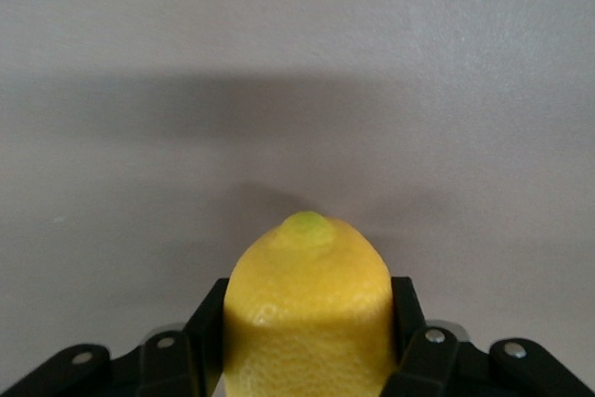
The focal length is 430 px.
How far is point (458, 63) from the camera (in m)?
0.178
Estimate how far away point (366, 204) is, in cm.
18.9
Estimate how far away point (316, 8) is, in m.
0.175
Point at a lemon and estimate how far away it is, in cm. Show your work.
Location: (308, 299)
Edge pixels: (224, 307), (391, 307)
Apparent span = 391 - 224 = 167 px
Physical span ~ 5.2 cm
Distance from the camera = focal length * physical span / apparent span = 430 * 5.2 / 167 = 13.4 cm
